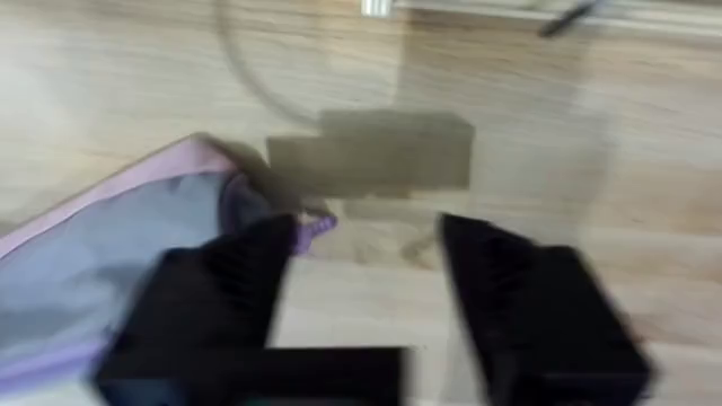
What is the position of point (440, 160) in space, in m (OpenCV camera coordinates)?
(0.040, -0.019, 0.220)

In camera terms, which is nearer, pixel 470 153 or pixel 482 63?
pixel 482 63

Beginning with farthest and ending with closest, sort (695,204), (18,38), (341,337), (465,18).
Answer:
(341,337) → (695,204) → (18,38) → (465,18)

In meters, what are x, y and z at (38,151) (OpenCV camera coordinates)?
(-0.188, -0.026, 0.237)

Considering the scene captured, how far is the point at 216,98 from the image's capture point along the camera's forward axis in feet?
0.69

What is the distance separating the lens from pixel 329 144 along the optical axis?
0.22 meters

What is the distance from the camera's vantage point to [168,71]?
0.20 metres

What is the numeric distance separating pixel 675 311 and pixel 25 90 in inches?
15.84

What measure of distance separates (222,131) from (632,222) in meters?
0.23

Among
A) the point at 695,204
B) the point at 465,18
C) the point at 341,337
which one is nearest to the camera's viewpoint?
the point at 465,18

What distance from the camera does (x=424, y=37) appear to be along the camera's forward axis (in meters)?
0.19

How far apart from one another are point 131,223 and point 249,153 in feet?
0.24

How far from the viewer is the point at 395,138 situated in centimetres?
21.5

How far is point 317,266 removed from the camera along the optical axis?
268 millimetres

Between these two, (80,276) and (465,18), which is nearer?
(465,18)

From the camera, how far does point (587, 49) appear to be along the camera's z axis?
183mm

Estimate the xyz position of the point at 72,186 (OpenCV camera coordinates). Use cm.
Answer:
(-17.6, -0.6, 24.8)

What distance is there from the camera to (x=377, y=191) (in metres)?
0.23

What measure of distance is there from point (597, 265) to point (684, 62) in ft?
0.40

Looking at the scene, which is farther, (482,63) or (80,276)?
(80,276)

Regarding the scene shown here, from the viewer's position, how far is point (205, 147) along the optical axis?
8.63 inches

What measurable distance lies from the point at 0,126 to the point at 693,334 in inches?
17.46

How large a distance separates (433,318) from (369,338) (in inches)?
2.00
